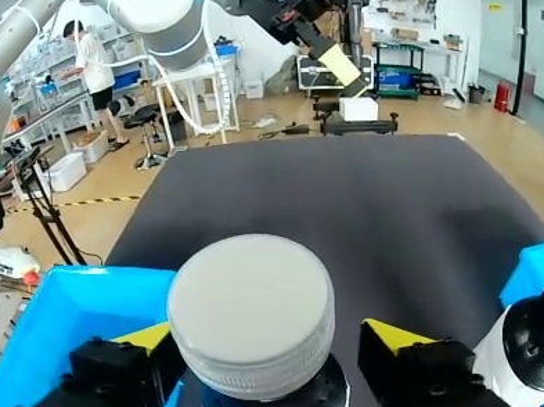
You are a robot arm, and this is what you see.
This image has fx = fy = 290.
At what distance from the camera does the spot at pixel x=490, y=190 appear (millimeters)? 407 millimeters
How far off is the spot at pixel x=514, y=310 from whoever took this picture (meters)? 0.106 meters
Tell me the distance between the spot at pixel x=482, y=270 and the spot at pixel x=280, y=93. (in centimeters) 398.0 centimeters
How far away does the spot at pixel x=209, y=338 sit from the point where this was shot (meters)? 0.063 meters
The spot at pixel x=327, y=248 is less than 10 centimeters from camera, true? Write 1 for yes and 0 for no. 0
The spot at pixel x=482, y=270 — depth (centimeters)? 28.0 centimeters
